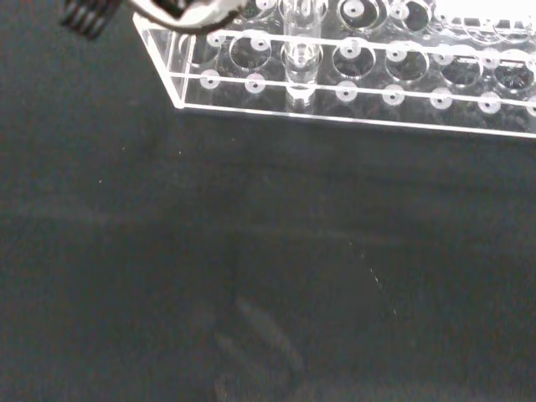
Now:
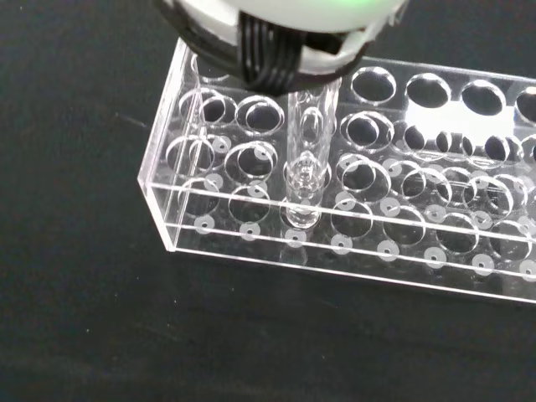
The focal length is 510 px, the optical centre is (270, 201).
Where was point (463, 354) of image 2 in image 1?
[466, 190]
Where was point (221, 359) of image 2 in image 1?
[228, 203]
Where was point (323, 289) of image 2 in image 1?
[327, 136]
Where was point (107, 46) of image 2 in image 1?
out of view
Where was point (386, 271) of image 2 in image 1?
[391, 116]
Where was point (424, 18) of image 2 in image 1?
out of view
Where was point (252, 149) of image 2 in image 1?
[254, 0]
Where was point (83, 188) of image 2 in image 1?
[83, 48]
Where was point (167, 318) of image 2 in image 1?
[174, 169]
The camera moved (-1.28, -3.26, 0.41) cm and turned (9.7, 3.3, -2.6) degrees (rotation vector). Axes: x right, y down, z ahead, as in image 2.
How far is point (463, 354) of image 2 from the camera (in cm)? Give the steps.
Same point in image 1: (466, 190)
Lens distortion: small
Corrected for the turn = (466, 190) rotated by (-9.7, -3.3, 2.6) degrees = (433, 284)
Shift in y = 284 − 354 = -70 px
Pixels from centre = 284 − 201 = 83 px
Depth = (focal length × move down − pixels from centre × move ahead) / shift = (510 × (-3.26) − 83 × 0.41) / (-70) = (-1662.6 − 34.03) / (-70) = -1696.63 / (-70) = 24.2 cm
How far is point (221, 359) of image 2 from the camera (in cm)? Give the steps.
Same point in image 1: (228, 203)
Lens distortion: small
Corrected for the turn = (228, 203) rotated by (-9.7, -3.3, 2.6) degrees = (195, 288)
Shift in y = 288 − 359 = -71 px
Pixels from centre = 288 − 201 = 87 px
Depth = (focal length × move down − pixels from centre × move ahead) / shift = (510 × (-3.26) − 87 × 0.41) / (-71) = (-1662.6 − 35.67) / (-71) = -1698.27 / (-71) = 23.9 cm
